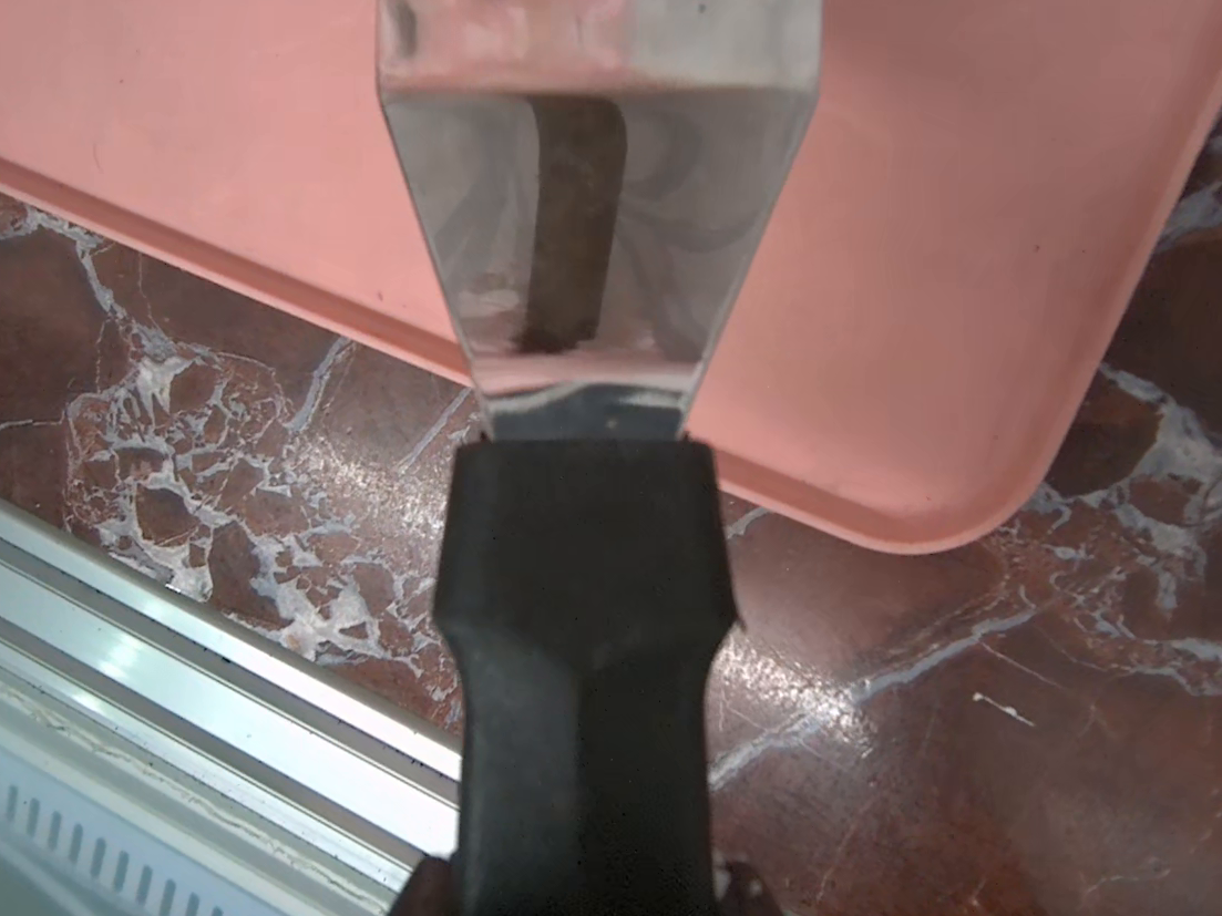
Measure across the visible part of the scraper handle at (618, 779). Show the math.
True size ≈ 2.4 cm
Endpoints: (462, 779), (705, 779)
Apparent size = 705 − 462 = 243 px
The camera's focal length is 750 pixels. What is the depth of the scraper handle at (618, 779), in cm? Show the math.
Distance from the camera = focal length × true size / apparent size = 750 × 2.4 / 243 = 7.4 cm
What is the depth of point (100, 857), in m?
0.296
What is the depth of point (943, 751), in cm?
21.7
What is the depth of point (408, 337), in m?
0.228
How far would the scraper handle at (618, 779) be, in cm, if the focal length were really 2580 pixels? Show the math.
Distance from the camera = focal length × true size / apparent size = 2580 × 2.4 / 243 = 25.5 cm
